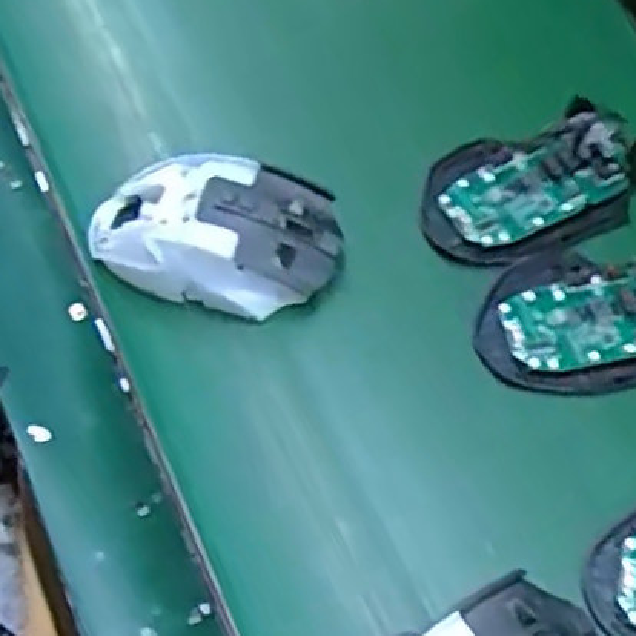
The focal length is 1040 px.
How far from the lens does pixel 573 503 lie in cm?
41.8

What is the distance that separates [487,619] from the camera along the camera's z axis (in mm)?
368

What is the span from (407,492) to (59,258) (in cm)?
19.4

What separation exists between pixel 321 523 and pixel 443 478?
5.4cm

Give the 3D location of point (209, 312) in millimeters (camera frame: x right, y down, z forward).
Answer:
(-48, -2, 483)

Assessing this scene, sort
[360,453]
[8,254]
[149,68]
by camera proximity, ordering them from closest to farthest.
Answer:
[360,453] < [8,254] < [149,68]

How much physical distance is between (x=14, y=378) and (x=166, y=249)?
0.288 feet

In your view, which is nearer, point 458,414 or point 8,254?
point 458,414

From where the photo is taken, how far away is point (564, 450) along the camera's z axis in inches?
17.03

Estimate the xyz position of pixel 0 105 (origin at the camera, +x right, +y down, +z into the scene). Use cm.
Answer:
(-15.4, -10.3, 54.5)

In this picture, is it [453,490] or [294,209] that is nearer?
[453,490]

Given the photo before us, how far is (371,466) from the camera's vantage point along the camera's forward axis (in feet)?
1.443

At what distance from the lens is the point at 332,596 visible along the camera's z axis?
40.8 cm

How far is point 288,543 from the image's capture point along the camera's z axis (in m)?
0.429

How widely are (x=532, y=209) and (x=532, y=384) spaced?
0.302 ft

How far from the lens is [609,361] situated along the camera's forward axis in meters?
0.453

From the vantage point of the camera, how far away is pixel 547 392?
1.475ft

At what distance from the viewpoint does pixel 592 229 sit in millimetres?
494

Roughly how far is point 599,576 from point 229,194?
0.740 feet

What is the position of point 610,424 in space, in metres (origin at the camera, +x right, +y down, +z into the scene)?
(0.126, 0.046, 0.439)

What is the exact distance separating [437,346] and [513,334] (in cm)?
3.5

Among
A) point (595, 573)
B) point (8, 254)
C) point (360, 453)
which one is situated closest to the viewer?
point (595, 573)
